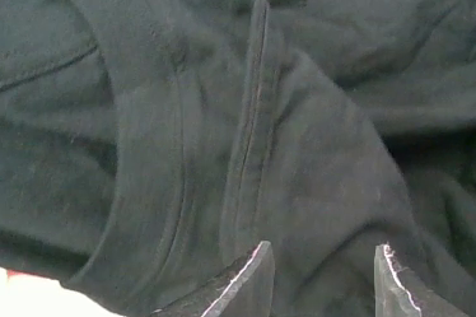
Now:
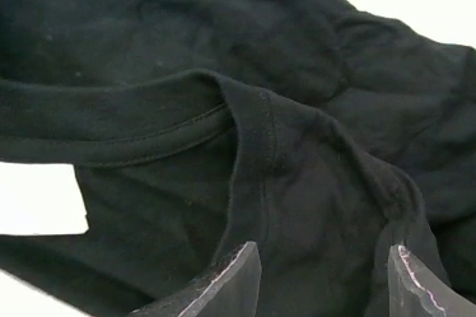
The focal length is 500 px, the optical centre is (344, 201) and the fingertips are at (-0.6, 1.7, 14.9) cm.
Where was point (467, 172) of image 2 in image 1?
out of view
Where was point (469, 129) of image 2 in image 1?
out of view
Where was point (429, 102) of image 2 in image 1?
out of view
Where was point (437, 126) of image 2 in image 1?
[469, 3]
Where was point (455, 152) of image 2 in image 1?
out of view
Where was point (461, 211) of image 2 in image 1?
out of view
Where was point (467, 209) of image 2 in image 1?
out of view
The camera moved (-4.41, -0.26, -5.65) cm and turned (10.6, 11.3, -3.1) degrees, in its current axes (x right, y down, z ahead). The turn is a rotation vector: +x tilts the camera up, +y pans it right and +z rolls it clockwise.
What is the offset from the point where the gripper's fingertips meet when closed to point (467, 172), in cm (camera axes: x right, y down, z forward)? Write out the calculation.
In image 1: out of view, so can't triangulate
Depth ~ 35.2 cm
Right of the camera = (x - centre x) * depth / focal length = (467 - 344) * 35.2 / 500 = 8.7 cm
Down from the camera = (y - centre y) * depth / focal length = (172 - 201) * 35.2 / 500 = -2.0 cm
Offset = (right, down, depth) - fingertips = (8.7, -2.0, 35.2) - (-0.6, 1.7, 14.9) = (9.3, -3.7, 20.3) cm
Between the fingers? no
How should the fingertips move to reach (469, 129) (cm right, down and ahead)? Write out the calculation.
In image 1: out of view, so can't triangulate
Depth ~ 34.5 cm
Right of the camera = (x - centre x) * depth / focal length = (469 - 344) * 34.5 / 500 = 8.6 cm
Down from the camera = (y - centre y) * depth / focal length = (129 - 201) * 34.5 / 500 = -5.0 cm
Offset = (right, down, depth) - fingertips = (8.6, -5.0, 34.5) - (-0.6, 1.7, 14.9) = (9.2, -6.7, 19.6) cm
Between the fingers? no
